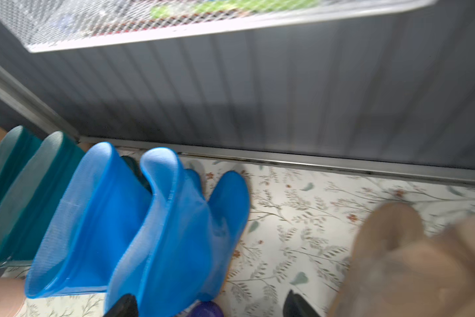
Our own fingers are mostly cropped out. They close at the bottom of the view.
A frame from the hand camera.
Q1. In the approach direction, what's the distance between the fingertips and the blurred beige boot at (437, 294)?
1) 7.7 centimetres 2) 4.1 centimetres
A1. 2

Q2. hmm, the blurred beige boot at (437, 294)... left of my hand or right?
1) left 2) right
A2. 2

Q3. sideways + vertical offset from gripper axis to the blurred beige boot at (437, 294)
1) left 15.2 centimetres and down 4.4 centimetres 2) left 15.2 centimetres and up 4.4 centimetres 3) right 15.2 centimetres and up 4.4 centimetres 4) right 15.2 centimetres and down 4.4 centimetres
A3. 4

